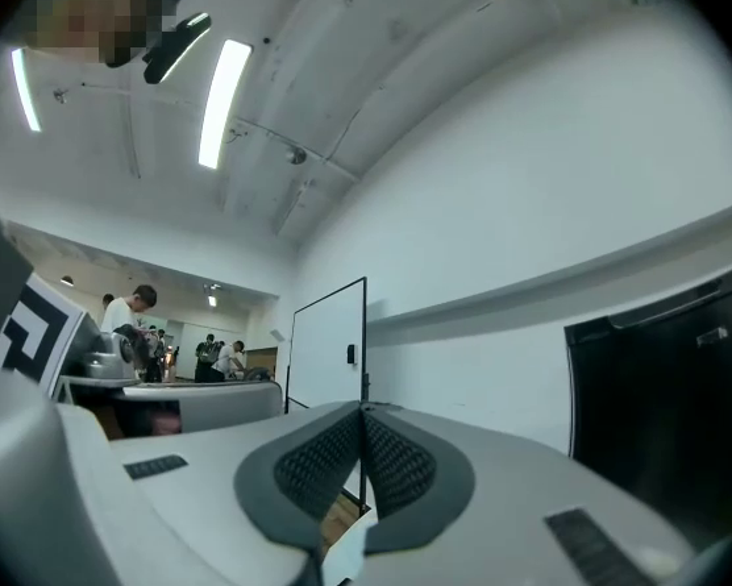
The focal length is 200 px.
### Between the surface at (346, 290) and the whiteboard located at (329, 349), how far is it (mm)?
423 mm

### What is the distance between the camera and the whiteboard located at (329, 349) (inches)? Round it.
51 in

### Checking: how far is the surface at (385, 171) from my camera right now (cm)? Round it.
158 cm

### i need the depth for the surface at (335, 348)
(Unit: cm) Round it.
125 cm

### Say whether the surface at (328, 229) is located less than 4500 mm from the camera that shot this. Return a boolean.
true

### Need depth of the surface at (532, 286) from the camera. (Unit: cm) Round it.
67 cm

